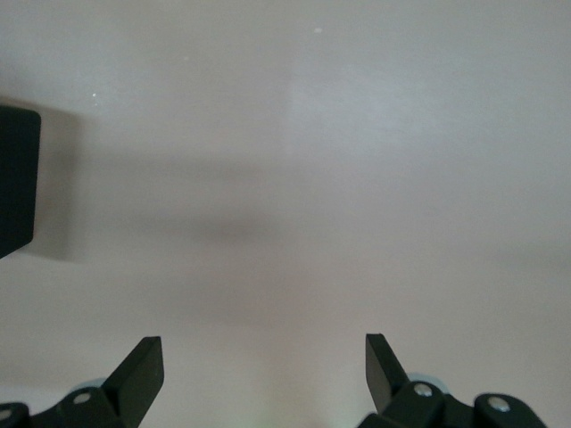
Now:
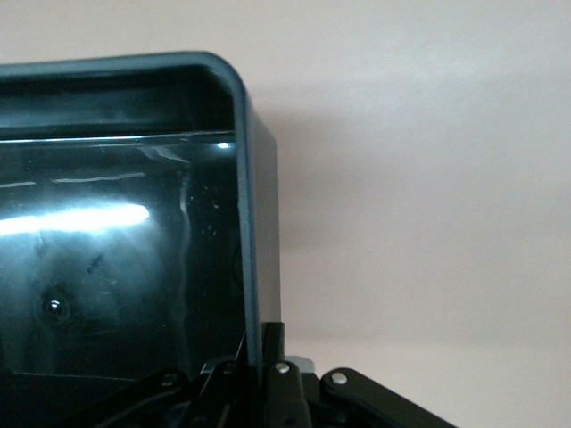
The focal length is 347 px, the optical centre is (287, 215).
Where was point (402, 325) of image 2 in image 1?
[403, 219]
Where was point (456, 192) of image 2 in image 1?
[450, 133]
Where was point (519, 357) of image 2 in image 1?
[471, 250]
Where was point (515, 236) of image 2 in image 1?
[479, 167]
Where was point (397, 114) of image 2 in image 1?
[424, 78]
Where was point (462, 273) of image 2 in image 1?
[445, 188]
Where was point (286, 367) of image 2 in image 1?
on the gripper
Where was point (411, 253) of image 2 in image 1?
[417, 170]
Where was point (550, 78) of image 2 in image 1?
[511, 73]
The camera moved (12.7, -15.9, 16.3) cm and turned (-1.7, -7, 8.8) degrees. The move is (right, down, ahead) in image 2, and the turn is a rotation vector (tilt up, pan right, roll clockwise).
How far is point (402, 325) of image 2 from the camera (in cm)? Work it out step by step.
In image 1: (403, 219)
Lens distortion: small
Without the rotation = (403, 219) rotated by (1.7, 7, -8.8) degrees = (451, 187)
Parallax in y = 187 − 325 = -138 px
Pixels from centre = 187 − 215 = -28 px
Depth = (focal length × move down − pixels from centre × move ahead) ÷ parallax = (347 × (-15.9) − (-28) × 16.3) ÷ (-138) = (-5517.3 − (-456.4)) ÷ (-138) = -5060.9 ÷ (-138) = 36.7 cm
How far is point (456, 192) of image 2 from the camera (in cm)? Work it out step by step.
In image 1: (450, 133)
Lens distortion: small
Without the rotation = (450, 133) rotated by (1.7, 7, -8.8) degrees = (490, 87)
Parallax in y = 87 − 192 = -105 px
Pixels from centre = 87 − 215 = -128 px
Depth = (focal length × move down − pixels from centre × move ahead) ÷ parallax = (347 × (-15.9) − (-128) × 16.3) ÷ (-105) = (-5517.3 − (-2086.4)) ÷ (-105) = -3430.9 ÷ (-105) = 32.7 cm
